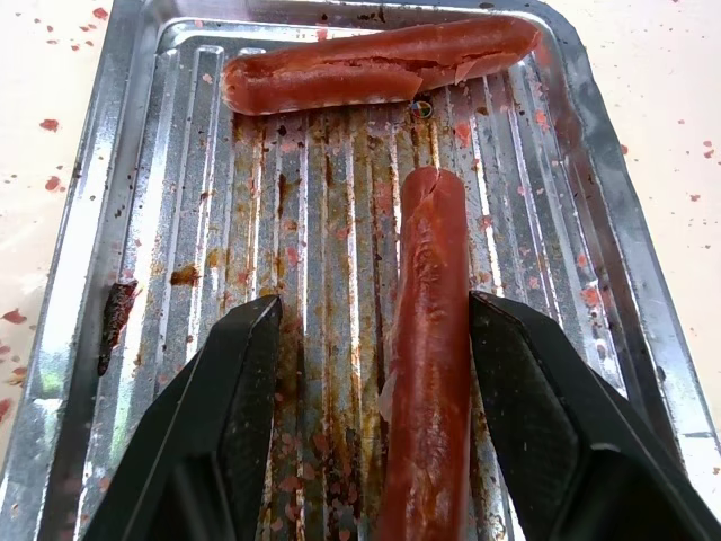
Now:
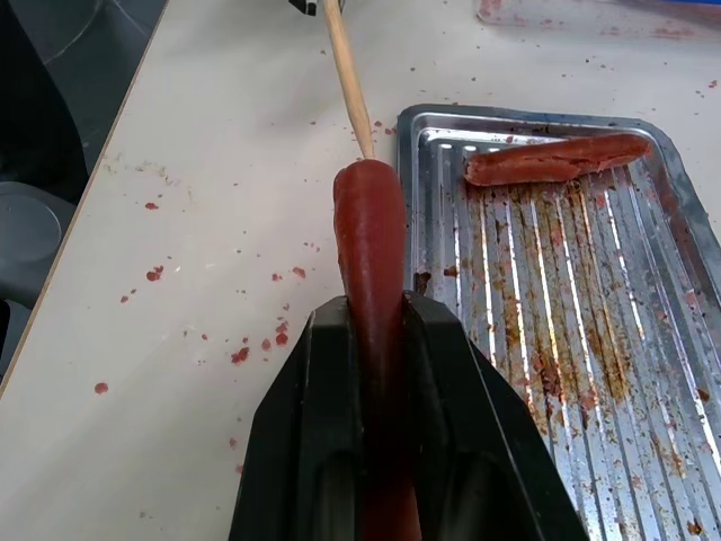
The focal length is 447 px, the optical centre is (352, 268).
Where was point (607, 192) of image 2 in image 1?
[475, 118]
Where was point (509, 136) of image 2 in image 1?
[321, 30]
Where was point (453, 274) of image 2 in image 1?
[189, 280]
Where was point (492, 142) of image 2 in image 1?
[292, 40]
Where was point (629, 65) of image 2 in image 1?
out of view
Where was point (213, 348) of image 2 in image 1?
out of view
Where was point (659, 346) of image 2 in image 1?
hidden
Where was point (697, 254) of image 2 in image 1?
[606, 219]
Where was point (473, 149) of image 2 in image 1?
[255, 52]
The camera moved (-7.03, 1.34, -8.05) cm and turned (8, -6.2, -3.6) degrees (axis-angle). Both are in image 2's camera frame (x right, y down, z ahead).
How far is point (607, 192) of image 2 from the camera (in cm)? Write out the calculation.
In image 1: (475, 118)
Lens distortion: small
Corrected for the turn = (475, 118) rotated by (-8, 6.2, 3.6) degrees = (531, 190)
Shift in x = 531 - 607 = -76 px
Pixels from centre = 531 - 352 = 179 px
Depth = (focal length × move right - pixels from centre × move ahead) / shift = (447 × (-7.03) - 179 × (-8.05)) / (-76) = (-3142.41 - (-1440.95)) / (-76) = -1701.46 / (-76) = 22.4 cm
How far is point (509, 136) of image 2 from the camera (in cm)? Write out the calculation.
In image 1: (321, 30)
Lens distortion: small
Corrected for the turn = (321, 30) rotated by (-8, 6.2, 3.6) degrees = (382, 105)
Shift in x = 382 - 509 = -127 px
Pixels from centre = 382 - 352 = 30 px
Depth = (focal length × move right - pixels from centre × move ahead) / shift = (447 × (-7.03) - 30 × (-8.05)) / (-127) = (-3142.41 - (-241.5)) / (-127) = -2900.91 / (-127) = 22.8 cm
